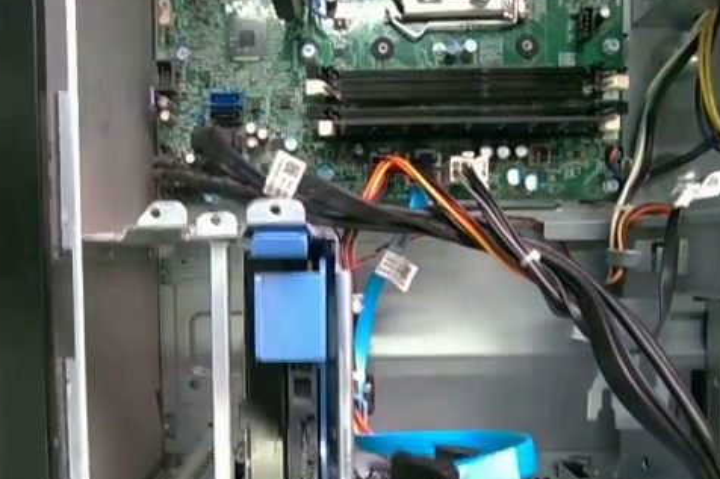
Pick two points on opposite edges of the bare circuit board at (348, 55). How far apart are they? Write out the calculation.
Physical size ≈ 24.3 cm
Endpoints: (156, 55), (622, 55)
Size in pixels = 622 − 156 = 466 px
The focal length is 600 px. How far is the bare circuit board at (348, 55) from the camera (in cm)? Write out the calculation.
Distance from the camera = focal length × physical size ÷ size in pixels = 600 × 24.3 ÷ 466 = 31.3 cm
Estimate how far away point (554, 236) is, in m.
0.320
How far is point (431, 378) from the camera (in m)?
0.337
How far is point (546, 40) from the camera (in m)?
0.309
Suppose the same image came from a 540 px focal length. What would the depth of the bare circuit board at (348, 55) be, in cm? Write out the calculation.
Distance from the camera = focal length × physical size ÷ size in pixels = 540 × 24.3 ÷ 466 = 28.2 cm
